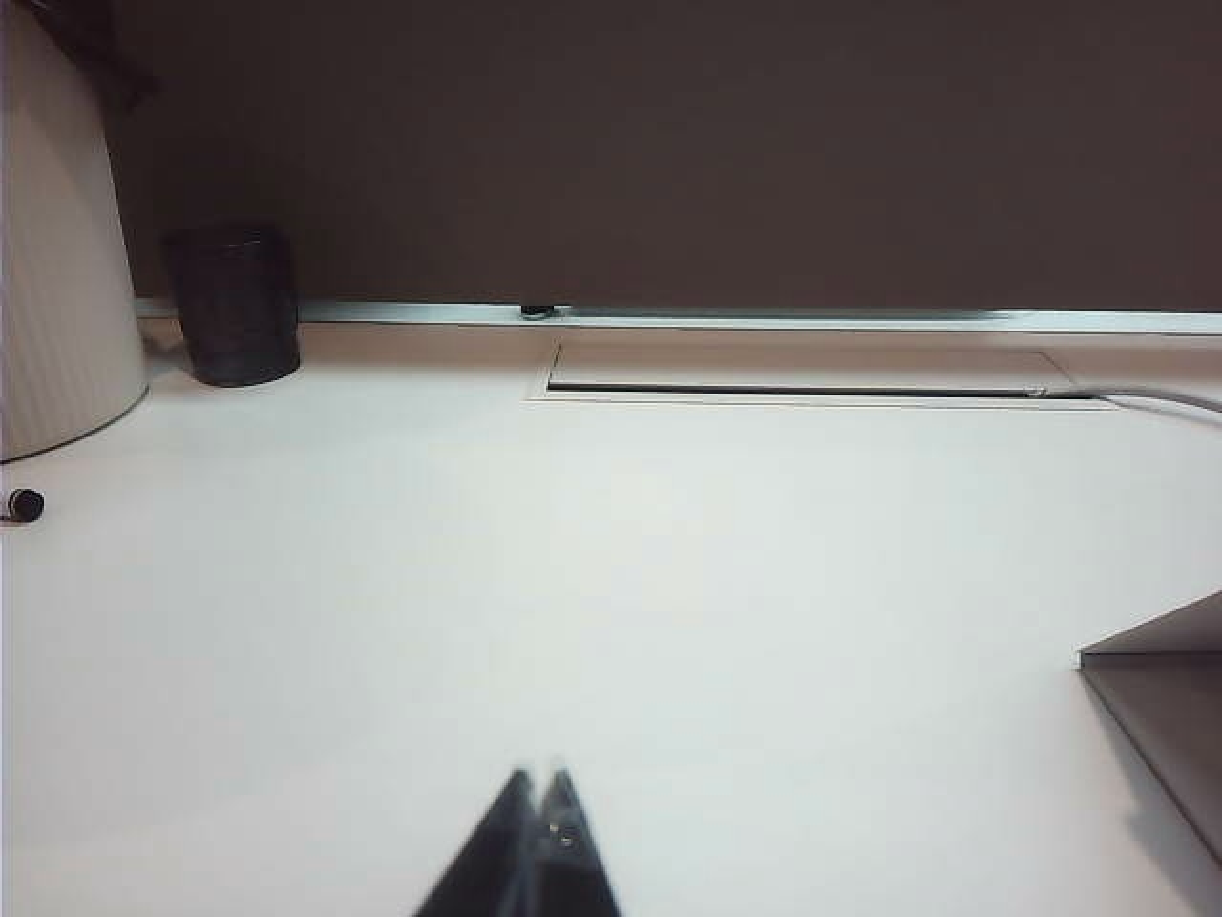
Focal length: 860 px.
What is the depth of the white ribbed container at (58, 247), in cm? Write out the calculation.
Real size ≈ 20.9 cm
Opposite edges: (74, 67), (74, 440)
Size in the image = 440 − 67 = 373 px
Distance = focal length × real size ÷ size in the image = 860 × 20.9 ÷ 373 = 48.2 cm
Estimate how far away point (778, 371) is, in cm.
62.5
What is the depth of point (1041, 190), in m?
0.64
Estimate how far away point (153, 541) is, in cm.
42.6
